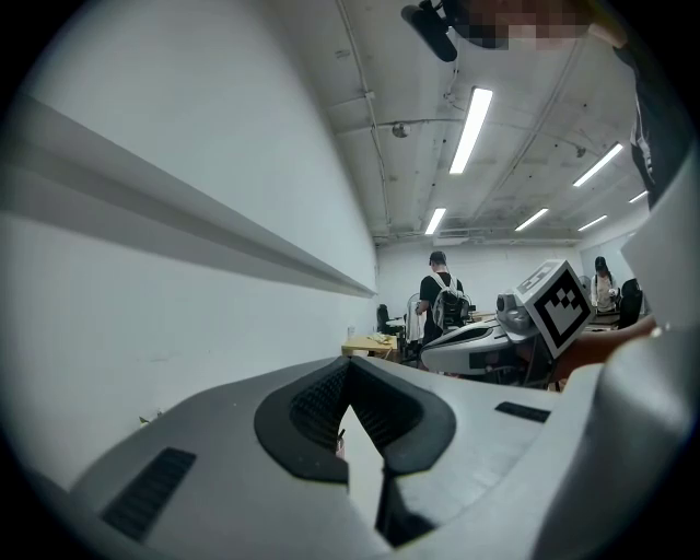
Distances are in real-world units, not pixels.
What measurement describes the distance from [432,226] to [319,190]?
3.04 meters

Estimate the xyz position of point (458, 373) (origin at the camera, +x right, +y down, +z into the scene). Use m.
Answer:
(0.123, 0.108, 0.152)

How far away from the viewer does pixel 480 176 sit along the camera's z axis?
2.31 metres

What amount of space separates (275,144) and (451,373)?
0.93 m

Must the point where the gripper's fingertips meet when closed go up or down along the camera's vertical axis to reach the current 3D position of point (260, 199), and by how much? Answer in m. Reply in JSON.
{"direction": "up", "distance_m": 0.335}

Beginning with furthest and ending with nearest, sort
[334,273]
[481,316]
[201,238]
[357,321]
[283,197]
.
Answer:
[481,316], [357,321], [334,273], [283,197], [201,238]

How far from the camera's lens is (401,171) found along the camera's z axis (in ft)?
7.71

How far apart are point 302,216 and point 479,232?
5.07m

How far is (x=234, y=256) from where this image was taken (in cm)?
58.7

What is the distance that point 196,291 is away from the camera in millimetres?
422

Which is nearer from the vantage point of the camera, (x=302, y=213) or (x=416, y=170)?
(x=302, y=213)

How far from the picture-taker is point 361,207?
111.96 inches

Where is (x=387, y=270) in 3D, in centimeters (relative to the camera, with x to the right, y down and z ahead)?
(110.4, -21.3, 475.6)

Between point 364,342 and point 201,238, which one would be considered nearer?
point 201,238

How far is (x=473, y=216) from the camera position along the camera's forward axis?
141.71 inches

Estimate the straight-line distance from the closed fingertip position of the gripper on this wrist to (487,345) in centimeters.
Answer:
13.6

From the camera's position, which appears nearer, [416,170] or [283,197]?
[283,197]

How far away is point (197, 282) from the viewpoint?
427 mm

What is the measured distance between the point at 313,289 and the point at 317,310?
0.18 m

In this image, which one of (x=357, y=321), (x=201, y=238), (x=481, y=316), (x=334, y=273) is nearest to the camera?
(x=201, y=238)

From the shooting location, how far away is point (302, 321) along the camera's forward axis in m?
1.06

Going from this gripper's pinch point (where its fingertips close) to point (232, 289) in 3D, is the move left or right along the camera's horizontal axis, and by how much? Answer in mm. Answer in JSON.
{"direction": "left", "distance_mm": 470}

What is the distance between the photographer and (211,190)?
1.078 feet

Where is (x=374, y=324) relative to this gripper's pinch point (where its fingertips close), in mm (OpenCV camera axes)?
(605, 1104, 3892)

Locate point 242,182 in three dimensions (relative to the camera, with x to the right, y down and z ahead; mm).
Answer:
(-342, -305, 427)

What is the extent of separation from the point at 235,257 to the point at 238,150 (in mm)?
399

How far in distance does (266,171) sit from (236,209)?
0.24m
